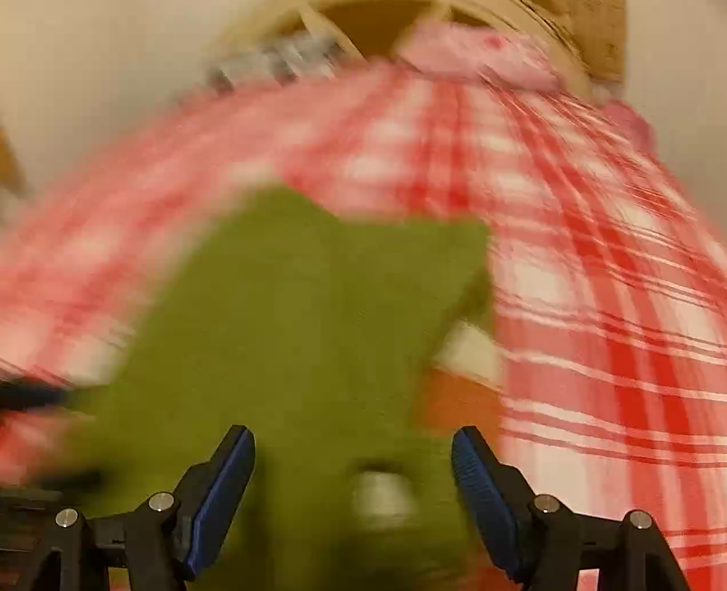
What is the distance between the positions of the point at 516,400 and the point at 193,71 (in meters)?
2.160

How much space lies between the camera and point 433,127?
1.786 ft

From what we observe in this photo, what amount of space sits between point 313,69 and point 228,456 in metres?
1.462

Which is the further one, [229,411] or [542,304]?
[542,304]

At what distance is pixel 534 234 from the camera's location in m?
0.302

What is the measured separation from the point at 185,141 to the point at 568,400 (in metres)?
0.802

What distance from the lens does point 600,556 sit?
0.050 meters

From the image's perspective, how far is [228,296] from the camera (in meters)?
0.224

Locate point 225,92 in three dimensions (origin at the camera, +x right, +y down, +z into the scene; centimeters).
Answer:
(-54.2, -84.4, 118.4)

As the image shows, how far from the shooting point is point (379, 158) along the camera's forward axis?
17.17 inches

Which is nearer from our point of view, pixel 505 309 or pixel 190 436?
pixel 190 436

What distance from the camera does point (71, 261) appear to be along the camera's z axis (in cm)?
34.1

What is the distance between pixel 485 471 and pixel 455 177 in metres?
0.366

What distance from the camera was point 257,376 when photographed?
173 mm

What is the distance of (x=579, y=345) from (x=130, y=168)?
31.30 inches

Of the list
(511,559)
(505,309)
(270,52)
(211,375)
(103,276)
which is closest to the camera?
(511,559)

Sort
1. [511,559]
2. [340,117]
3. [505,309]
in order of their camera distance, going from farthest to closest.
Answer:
[340,117] → [505,309] → [511,559]

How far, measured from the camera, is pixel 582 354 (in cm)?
20.1

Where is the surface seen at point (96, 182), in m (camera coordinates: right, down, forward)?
(-0.574, -0.269, 0.581)

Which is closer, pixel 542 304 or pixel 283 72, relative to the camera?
pixel 542 304

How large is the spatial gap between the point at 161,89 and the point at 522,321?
2.306 m

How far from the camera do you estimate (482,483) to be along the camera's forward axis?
8.2cm

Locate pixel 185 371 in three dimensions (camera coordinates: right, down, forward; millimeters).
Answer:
(-105, 42, 185)
